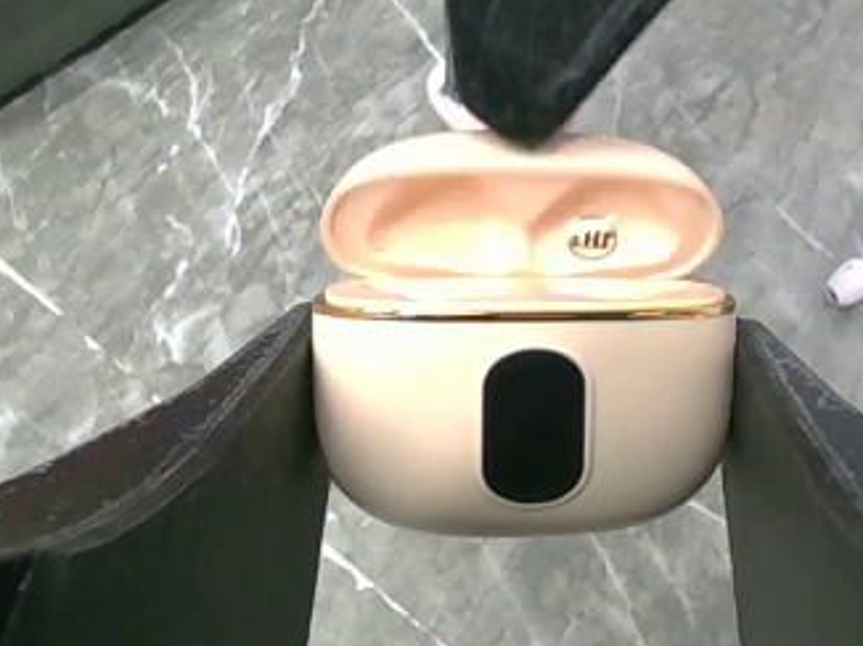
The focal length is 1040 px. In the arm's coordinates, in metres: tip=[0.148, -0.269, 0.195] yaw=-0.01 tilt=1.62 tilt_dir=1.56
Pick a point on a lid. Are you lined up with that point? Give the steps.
Lid: pixel (520, 223)
Going straight down, the gripper lands at: (540, 339)
Error right in the picture ≈ -0.001 m
Error up in the picture ≈ 0.001 m
Picture right, in the arm's axes = (cos(yaw), sin(yaw)) = (cos(-0.01), sin(-0.01)) = (1.000, -0.010)
Picture up, in the arm's axes = (-sin(yaw), cos(yaw)) = (0.010, 1.000)
Move = error right × picture right + error up × picture up = -0.001 × (1.000, -0.010) + 0.001 × (0.010, 1.000) = (-0.001, 0.001) m
Goal = tip + move = (0.148, -0.269) + (-0.001, 0.001) = (0.147, -0.268) m
Length of the move = √((-0.001)² + 0.001²) = 0.001 m
Lined up (within 0.02 m)? 0.001 < 0.02, so yes
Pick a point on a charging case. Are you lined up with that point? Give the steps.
Charging case: pixel (528, 451)
Going straight down, the gripper lands at: (540, 339)
Error right in the picture ≈ 0.000 m
Error up in the picture ≈ -0.026 m
Picture right, in the arm's axes = (cos(yaw), sin(yaw)) = (cos(-0.01), sin(-0.01)) = (1.000, -0.010)
Picture up, in the arm's axes = (-sin(yaw), cos(yaw)) = (0.010, 1.000)
Move = error right × picture right + error up × picture up = 0.000 × (1.000, -0.010) + (-0.026) × (0.010, 1.000) = (0.000, -0.026) m
Goal = tip + move = (0.148, -0.269) + (0.000, -0.026) = (0.148, -0.295) m
Length of the move = √(0.000² + (-0.026)²) = 0.026 m
Lined up (within 0.02 m)? 0.026 ≥ 0.02, so no
